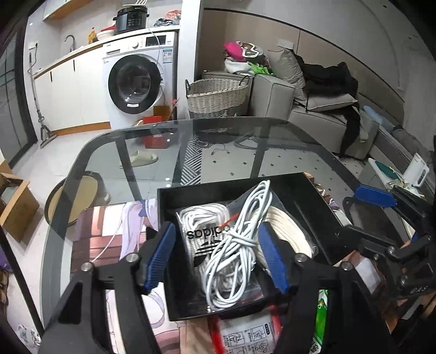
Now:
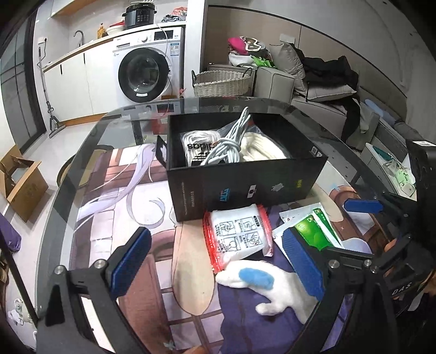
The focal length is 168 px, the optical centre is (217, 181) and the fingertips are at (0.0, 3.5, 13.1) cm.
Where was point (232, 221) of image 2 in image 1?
[241, 332]
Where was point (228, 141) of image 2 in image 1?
[241, 239]
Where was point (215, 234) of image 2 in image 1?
[223, 343]
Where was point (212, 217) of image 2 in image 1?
[220, 328]
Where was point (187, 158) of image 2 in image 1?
[188, 251]
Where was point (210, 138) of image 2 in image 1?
[215, 217]
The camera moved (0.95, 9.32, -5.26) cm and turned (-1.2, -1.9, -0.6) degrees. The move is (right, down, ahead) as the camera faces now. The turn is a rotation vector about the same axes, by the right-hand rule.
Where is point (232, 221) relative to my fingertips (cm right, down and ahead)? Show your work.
Same point in image 1: (241, 332)
Lens distortion: too large to triangulate
Depth ≈ 15.6 cm
Right of the camera = (x - centre x) · depth / focal length = (232 - 217) · 15.6 / 168 = 1.4 cm
Down from the camera = (y - centre y) · depth / focal length = (221 - 181) · 15.6 / 168 = 3.7 cm
From the fingertips = (right, down, depth) - fingertips = (1.4, 3.7, 15.6) - (0.0, 3.5, 13.1) = (1.4, 0.2, 2.5) cm
Would the fingertips close on that exact spot? no
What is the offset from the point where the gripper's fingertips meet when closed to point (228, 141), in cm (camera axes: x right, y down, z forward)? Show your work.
Same point in image 1: (241, 239)
Lens distortion: small
Without the rotation = (241, 239) rotated by (1.2, 1.9, 0.6) degrees = (246, 236)
Disparity in y = 236 - 141 = 95 px
Pixels from centre = 236 - 181 = 55 px
Depth = (focal length · move down - pixels from centre · move ahead) / disparity = (168 · 9.32 - 55 · (-5.26)) / 95 = (1565.76 - (-289.3)) / 95 = 1855.06 / 95 = 19.5 cm
Right of the camera = (x - centre x) · depth / focal length = (228 - 217) · 19.5 / 168 = 1.3 cm
Down from the camera = (y - centre y) · depth / focal length = (141 - 181) · 19.5 / 168 = -4.6 cm
From the fingertips = (right, down, depth) - fingertips = (1.3, -4.6, 19.5) - (0.0, 3.5, 13.1) = (1.3, -8.1, 6.4) cm
Would the fingertips close on that exact spot? no
